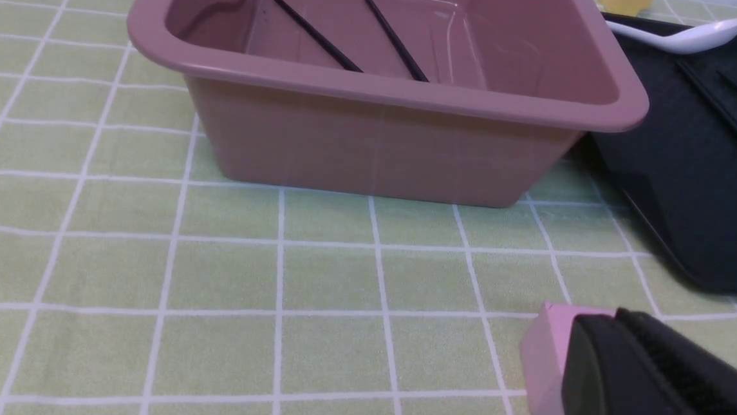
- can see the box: Yes.
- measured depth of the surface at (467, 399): 0.24 m.
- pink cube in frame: Yes.
